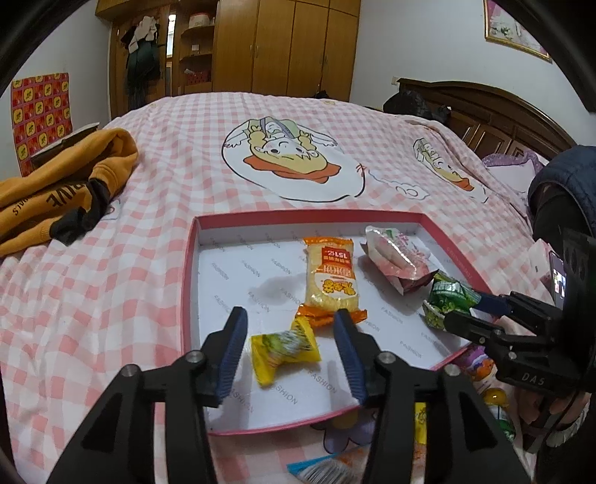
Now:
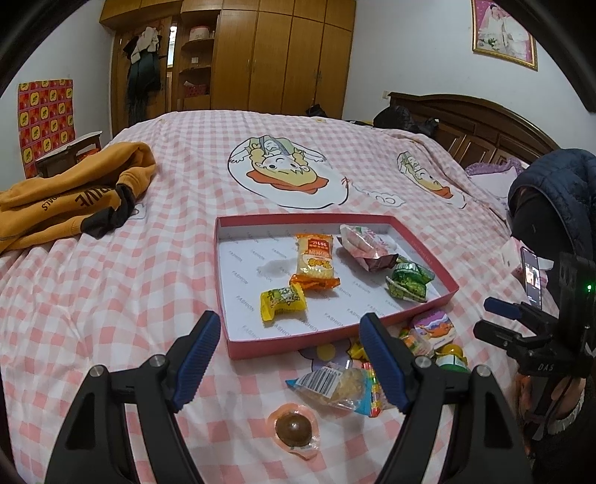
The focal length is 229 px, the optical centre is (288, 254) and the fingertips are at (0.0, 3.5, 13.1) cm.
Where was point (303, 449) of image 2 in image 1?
out of view
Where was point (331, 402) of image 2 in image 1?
out of view
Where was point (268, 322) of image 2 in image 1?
[265, 385]
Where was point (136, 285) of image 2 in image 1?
[98, 310]
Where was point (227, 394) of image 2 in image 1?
out of view
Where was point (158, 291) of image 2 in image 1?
[116, 325]
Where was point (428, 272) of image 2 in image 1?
[473, 294]
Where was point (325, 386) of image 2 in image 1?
out of view
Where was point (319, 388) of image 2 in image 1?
out of view
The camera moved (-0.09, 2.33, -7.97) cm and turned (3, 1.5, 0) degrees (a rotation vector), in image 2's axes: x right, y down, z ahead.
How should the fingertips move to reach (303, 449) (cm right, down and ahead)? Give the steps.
Match in image 1: out of view, so can't triangulate
Estimated depth ~ 11.9 cm
Right of the camera ~ 1.1 cm
Down from the camera ~ 14.0 cm
From the fingertips = (right, down, depth) - fingertips = (1.1, 14.0, 11.9) - (0.0, 3.5, 13.1) = (1.1, 10.5, -1.2) cm
Is that point where the fingertips would close? no
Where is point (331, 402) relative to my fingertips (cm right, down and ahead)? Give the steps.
Match in image 1: out of view, so can't triangulate
Estimated depth ~ 13.3 cm
Right of the camera ~ 3.0 cm
Down from the camera ~ 10.3 cm
From the fingertips = (right, down, depth) - fingertips = (3.0, 10.3, 13.3) - (0.0, 3.5, 13.1) = (3.0, 6.8, 0.2) cm
Is that point where the fingertips would close? no
